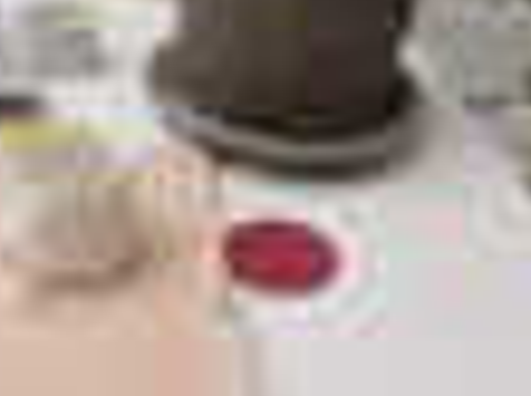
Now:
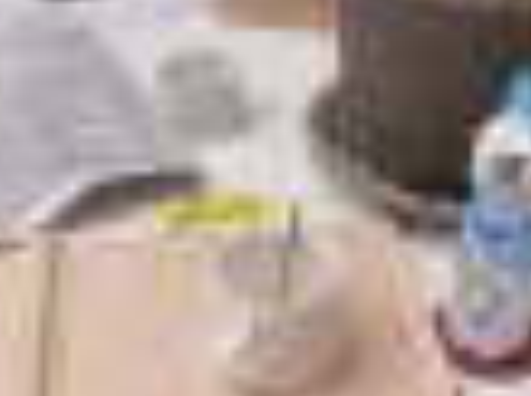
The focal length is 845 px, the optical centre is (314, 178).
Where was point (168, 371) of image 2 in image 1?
out of view
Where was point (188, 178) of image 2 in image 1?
[28, 104]
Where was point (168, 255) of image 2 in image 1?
out of view
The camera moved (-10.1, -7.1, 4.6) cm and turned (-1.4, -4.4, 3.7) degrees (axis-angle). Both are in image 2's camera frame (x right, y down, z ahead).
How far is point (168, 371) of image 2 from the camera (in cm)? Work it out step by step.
Same point in image 1: out of view, so can't triangulate
Depth by eye ≈ 55.6 cm
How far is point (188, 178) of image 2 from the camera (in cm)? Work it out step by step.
Same point in image 1: (28, 104)
Lens distortion: too large to triangulate
Depth by eye ≈ 75.1 cm
